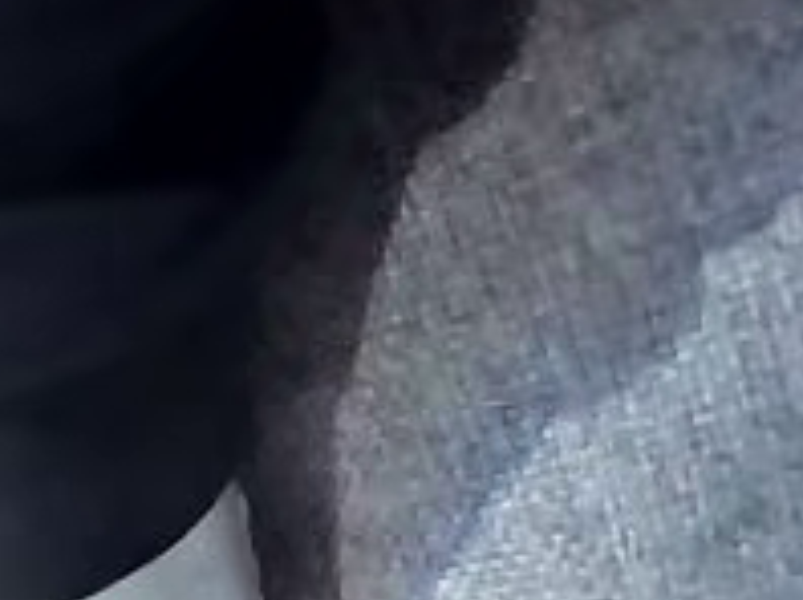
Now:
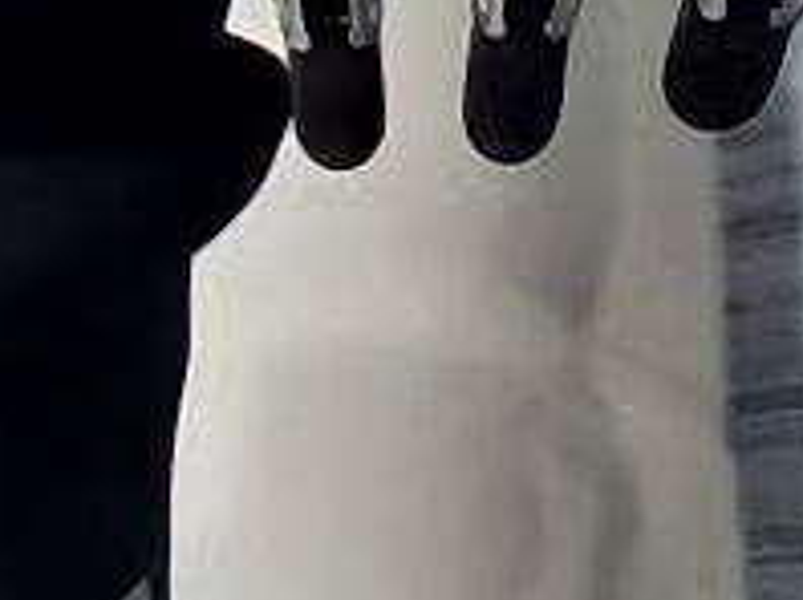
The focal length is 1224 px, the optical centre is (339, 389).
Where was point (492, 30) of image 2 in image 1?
moved
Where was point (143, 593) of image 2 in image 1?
on the gripper
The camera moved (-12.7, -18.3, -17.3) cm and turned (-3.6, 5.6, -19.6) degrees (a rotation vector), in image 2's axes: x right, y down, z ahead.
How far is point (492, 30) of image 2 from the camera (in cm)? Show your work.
In image 1: it moved, so can't triangulate
Depth by eye ~ 16.4 cm
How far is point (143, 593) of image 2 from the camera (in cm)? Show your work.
In image 1: it moves with the camera, so can't triangulate
Depth by eye ~ 6.6 cm
